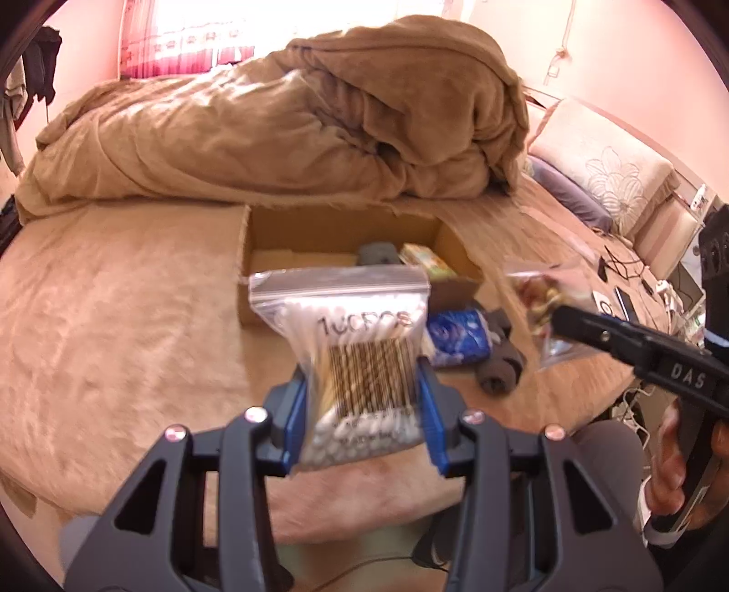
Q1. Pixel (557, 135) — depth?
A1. About 94.1 cm from the camera.

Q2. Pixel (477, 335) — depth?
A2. About 26.7 cm from the camera.

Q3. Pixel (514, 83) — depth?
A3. About 31.6 cm from the camera.

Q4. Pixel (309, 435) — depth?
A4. About 9.5 cm from the camera.

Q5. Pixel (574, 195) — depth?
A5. About 83.6 cm from the camera.

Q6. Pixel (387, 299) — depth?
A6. About 11.4 cm from the camera.

